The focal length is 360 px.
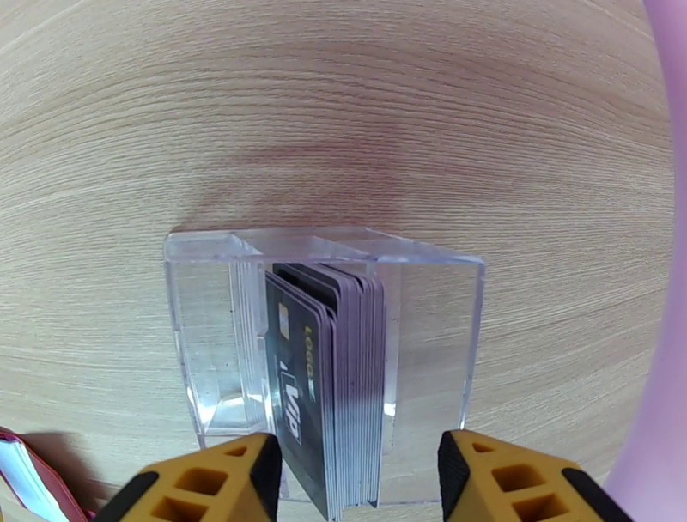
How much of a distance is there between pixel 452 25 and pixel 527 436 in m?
0.256

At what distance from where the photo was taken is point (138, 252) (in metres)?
0.145

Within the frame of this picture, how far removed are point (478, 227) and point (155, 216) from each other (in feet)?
0.499

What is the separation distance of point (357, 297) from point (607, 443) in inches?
12.29

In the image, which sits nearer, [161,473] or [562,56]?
[161,473]

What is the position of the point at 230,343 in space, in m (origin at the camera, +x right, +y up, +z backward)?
(-0.060, -0.035, -0.161)

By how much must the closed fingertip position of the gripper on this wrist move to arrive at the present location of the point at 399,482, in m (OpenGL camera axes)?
(0.024, -0.084, -0.107)

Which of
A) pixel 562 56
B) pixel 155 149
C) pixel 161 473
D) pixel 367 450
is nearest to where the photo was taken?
pixel 161 473

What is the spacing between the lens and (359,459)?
0.324 ft

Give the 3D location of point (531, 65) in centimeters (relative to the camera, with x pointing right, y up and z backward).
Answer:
(9.5, 11.2, -15.6)

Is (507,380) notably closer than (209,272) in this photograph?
No

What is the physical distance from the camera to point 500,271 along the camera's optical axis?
176 millimetres

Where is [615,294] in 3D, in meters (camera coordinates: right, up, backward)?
(0.176, -0.016, -0.197)

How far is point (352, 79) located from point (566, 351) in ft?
0.655

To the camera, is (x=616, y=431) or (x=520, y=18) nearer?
(x=520, y=18)

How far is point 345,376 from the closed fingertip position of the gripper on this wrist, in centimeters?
2.2

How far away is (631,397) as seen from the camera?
0.229 m

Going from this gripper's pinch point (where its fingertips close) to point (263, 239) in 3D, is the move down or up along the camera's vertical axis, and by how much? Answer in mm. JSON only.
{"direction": "up", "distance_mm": 61}

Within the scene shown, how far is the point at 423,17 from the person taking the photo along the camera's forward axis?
0.142 meters

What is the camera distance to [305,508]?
19.1 centimetres

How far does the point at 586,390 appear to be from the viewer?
211mm

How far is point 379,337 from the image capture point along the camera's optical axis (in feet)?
0.307

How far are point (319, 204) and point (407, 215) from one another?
4.0cm

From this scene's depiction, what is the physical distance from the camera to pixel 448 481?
81mm

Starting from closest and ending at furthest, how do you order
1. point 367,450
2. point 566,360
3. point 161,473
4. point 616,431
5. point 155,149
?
point 161,473, point 367,450, point 155,149, point 566,360, point 616,431

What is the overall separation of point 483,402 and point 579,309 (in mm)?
83

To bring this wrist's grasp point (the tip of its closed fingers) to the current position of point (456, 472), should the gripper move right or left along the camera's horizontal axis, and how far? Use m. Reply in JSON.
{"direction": "right", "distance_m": 0.022}
